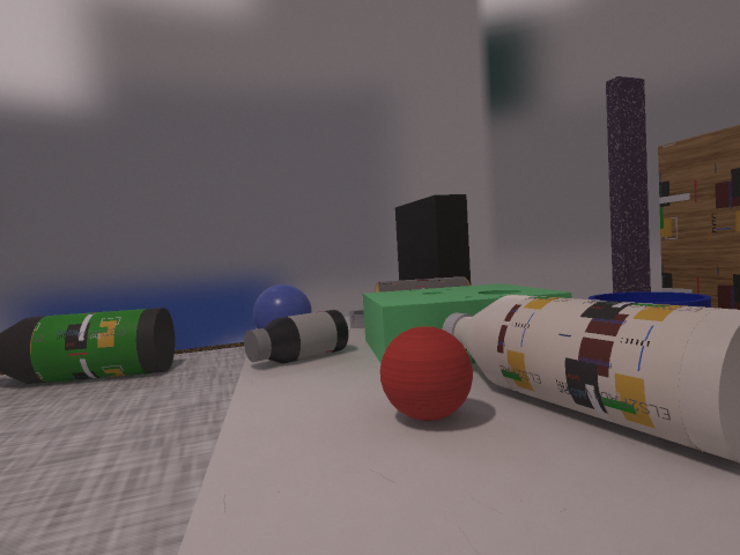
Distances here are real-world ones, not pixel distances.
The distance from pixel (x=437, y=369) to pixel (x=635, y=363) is 95 mm.
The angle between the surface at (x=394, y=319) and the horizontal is 90°.
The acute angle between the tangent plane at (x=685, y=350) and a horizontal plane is 57°.
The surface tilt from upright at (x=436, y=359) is 29°.
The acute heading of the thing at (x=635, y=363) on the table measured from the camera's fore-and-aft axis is 27°.
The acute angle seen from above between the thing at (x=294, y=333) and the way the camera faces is 49°.
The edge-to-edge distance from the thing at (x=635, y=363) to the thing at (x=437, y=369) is 24 mm.
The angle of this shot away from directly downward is 87°.
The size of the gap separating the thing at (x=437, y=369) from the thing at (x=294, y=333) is 158 mm.
